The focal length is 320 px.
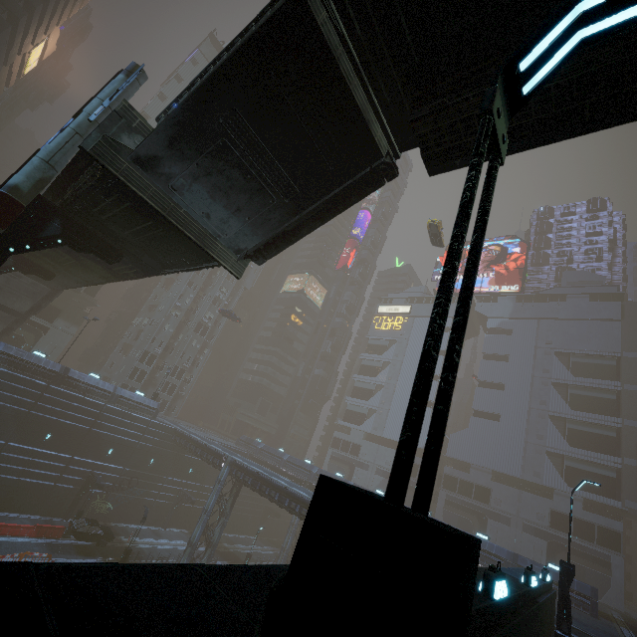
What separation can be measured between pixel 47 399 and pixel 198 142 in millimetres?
37379

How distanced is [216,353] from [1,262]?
70279mm

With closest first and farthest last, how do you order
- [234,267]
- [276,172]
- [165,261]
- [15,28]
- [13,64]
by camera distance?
[276,172], [234,267], [165,261], [15,28], [13,64]

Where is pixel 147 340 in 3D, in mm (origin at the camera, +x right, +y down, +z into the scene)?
(-28890, 3790, 53906)

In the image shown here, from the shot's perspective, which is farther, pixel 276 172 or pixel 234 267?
pixel 234 267

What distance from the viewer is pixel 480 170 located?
6.73 feet

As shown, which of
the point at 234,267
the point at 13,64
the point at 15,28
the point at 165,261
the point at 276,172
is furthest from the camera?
the point at 13,64

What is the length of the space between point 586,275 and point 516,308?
49.8 feet

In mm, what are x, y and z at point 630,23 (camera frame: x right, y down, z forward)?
(2413, -2282, 2463)

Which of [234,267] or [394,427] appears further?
[394,427]

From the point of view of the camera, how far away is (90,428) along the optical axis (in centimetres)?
3625

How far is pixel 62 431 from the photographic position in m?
34.3

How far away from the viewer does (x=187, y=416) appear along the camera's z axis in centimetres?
7600

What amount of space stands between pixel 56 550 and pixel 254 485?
699 inches

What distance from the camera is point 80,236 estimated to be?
1320cm

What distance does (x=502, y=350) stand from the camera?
210 ft

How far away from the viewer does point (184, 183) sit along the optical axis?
30.6ft

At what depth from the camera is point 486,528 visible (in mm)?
51250

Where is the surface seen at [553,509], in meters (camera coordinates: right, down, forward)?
(35.47, 28.73, 48.00)

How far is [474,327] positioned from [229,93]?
81.7 meters

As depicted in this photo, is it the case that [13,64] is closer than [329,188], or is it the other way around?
[329,188]

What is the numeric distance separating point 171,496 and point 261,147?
48.5 m

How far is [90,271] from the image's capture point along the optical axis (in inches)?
776
